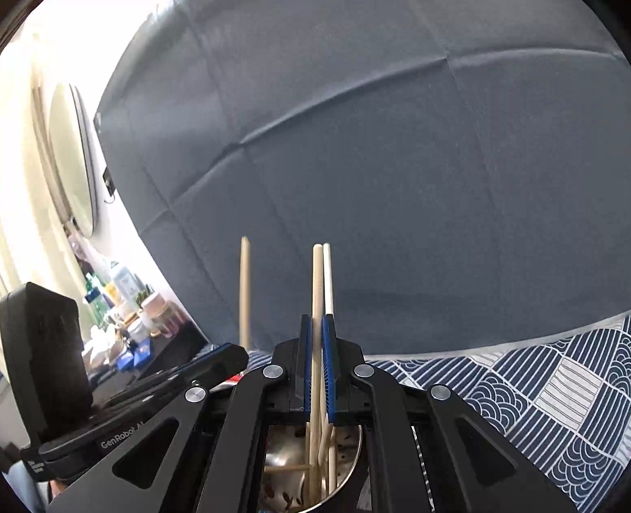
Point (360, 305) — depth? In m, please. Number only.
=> 0.290
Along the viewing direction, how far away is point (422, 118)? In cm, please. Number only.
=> 16.2
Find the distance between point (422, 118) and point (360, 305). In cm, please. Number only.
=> 21.2
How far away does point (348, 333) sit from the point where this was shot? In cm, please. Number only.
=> 32.5
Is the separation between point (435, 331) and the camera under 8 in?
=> no
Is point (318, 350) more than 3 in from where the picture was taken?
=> yes
